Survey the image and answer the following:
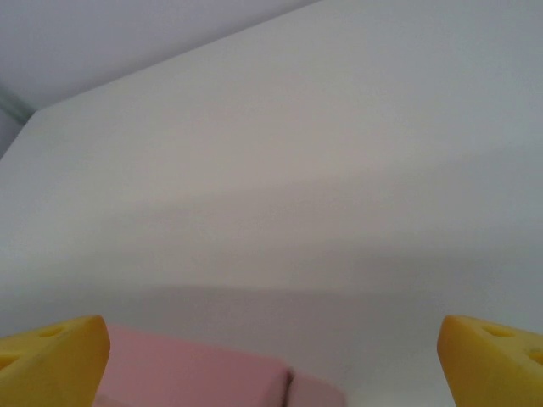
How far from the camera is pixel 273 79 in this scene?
44.4 cm

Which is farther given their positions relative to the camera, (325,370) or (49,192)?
(49,192)

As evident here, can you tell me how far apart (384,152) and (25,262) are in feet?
1.538

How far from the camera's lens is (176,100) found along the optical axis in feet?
1.693

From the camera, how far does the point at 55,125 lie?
65.5 cm

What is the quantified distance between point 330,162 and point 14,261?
0.441 m

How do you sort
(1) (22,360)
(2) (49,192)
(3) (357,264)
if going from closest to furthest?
(1) (22,360)
(3) (357,264)
(2) (49,192)

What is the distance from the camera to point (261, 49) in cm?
50.1

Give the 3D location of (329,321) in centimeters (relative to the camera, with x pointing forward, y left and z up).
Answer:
(24.3, -4.2, -8.7)

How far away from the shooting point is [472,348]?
8.0 cm

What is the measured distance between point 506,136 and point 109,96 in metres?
0.637

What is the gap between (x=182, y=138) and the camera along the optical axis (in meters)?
0.451

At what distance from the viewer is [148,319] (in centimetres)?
30.8

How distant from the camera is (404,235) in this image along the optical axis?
257 mm

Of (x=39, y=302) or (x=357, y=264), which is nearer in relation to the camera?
(x=357, y=264)

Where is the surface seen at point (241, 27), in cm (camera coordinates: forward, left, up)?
(59.0, 5.7, 31.5)

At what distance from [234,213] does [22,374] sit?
277 millimetres
